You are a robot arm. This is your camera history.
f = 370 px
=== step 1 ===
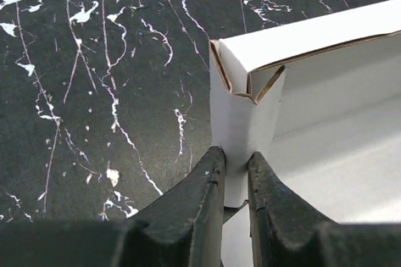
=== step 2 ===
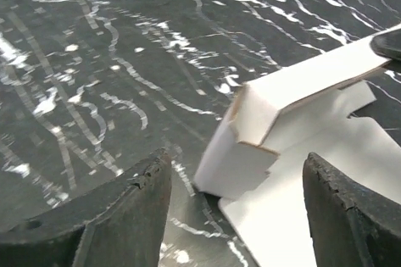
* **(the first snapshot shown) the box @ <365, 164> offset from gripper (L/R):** right by 7 centimetres
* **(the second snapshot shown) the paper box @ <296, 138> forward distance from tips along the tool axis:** 8 centimetres
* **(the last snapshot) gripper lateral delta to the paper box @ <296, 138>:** right by 4 centimetres
